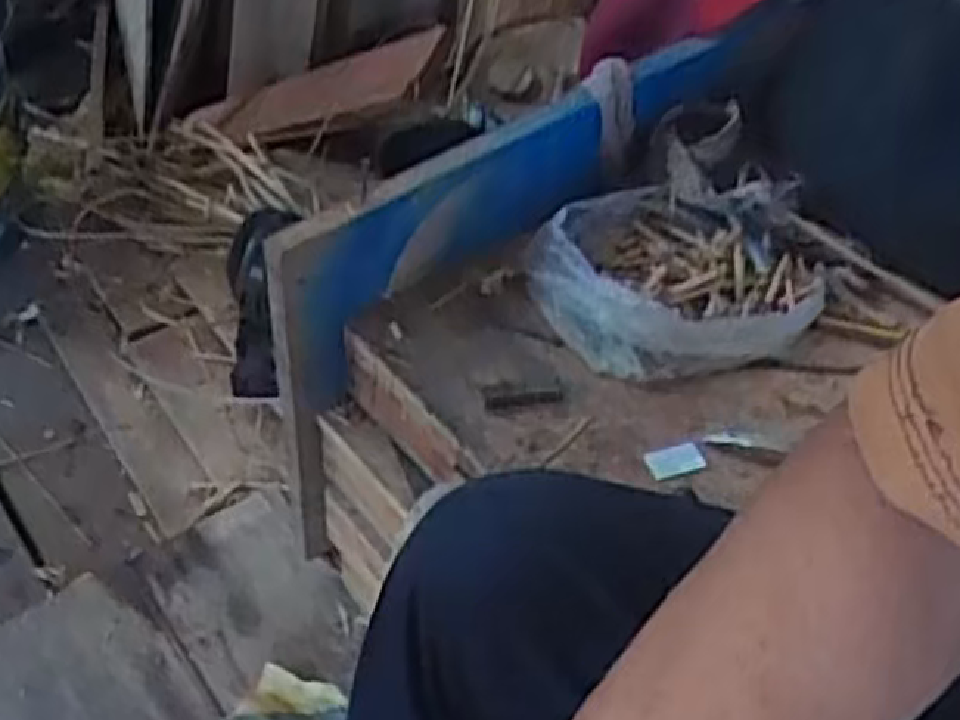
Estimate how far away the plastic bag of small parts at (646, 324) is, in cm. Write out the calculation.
Edges: (542, 318), (822, 275)
True size ≈ 18.3 cm
Size in pixels = √((822 − 542)² + (318 − 275)²) = 283 px
Focal length ≈ 1160 px
Distance = focal length × true size / size in pixels = 1160 × 18.3 / 283 = 75.0 cm
